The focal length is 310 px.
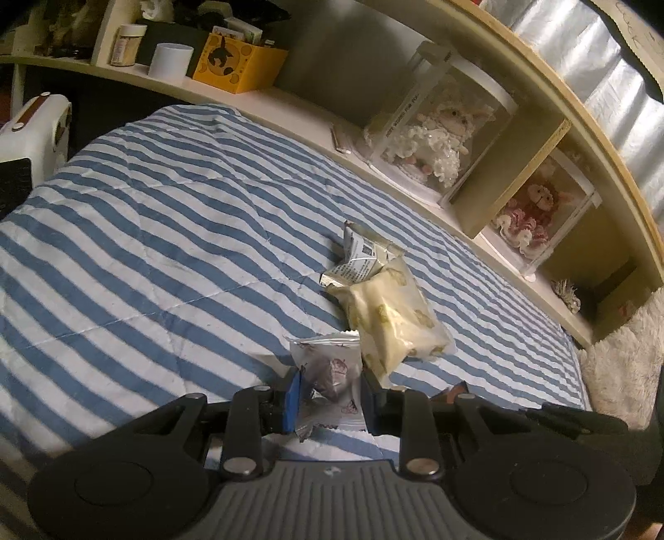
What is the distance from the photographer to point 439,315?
0.967ft

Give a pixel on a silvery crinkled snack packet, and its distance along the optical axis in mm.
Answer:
(332,369), 141 mm

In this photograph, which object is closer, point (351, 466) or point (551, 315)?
point (351, 466)

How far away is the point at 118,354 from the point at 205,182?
0.162 meters

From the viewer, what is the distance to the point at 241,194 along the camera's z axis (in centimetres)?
24.3

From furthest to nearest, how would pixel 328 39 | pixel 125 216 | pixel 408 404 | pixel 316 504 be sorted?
pixel 328 39, pixel 125 216, pixel 408 404, pixel 316 504

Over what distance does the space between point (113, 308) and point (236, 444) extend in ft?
0.408

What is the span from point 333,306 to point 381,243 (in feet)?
0.249

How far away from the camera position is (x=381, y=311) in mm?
218

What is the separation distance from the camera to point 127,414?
12.0 centimetres

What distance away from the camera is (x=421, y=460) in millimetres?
63

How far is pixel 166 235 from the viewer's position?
184mm

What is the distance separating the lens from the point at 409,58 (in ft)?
1.554

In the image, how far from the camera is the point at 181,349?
0.154m

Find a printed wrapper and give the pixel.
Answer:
(361, 255)

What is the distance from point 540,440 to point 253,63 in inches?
21.25

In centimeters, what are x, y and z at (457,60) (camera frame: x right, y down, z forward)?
(16.3, -31.3, 28.4)

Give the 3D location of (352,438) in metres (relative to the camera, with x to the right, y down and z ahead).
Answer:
(0.014, 0.085, 0.182)

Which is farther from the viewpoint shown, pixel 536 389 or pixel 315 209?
pixel 536 389
